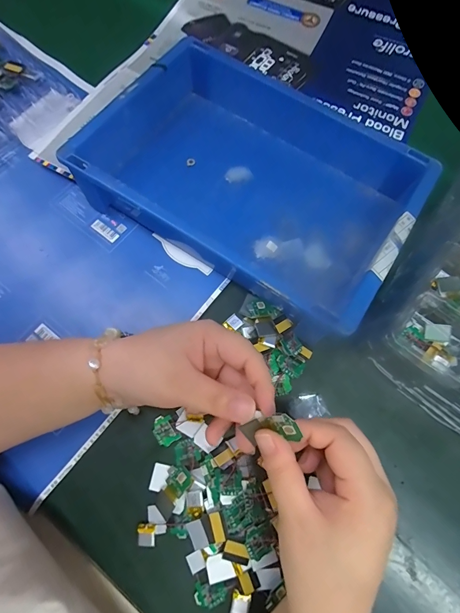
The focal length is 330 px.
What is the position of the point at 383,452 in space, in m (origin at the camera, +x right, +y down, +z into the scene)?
(0.137, 0.131, 0.297)

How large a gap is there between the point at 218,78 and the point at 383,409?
39.2 cm

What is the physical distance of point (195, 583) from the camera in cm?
26.6

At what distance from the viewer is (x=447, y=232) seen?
12.02 inches

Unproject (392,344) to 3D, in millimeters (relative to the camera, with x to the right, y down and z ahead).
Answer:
(133, 31, 273)

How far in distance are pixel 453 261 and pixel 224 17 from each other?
0.473m

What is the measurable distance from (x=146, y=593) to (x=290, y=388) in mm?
200

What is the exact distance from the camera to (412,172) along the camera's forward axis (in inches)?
13.33

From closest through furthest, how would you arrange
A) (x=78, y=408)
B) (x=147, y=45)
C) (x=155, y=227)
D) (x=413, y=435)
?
1. (x=78, y=408)
2. (x=413, y=435)
3. (x=155, y=227)
4. (x=147, y=45)

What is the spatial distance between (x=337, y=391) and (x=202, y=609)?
0.205 m

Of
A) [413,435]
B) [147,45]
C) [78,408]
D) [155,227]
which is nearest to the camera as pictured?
[78,408]

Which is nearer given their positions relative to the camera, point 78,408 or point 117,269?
point 78,408

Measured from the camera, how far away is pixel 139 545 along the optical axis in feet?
0.895

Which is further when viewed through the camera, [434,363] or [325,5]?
[325,5]

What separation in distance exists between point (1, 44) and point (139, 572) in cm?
59.7

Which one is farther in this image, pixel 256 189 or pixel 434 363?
pixel 256 189

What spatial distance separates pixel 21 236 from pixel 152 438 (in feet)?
0.837

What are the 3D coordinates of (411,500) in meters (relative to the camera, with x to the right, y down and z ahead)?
(0.156, 0.167, 0.287)

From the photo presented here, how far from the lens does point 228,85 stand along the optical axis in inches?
14.95

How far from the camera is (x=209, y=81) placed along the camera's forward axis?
1.247 ft

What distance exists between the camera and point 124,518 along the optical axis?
0.280 m

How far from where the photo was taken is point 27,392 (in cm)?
24.8

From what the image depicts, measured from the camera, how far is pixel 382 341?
276mm
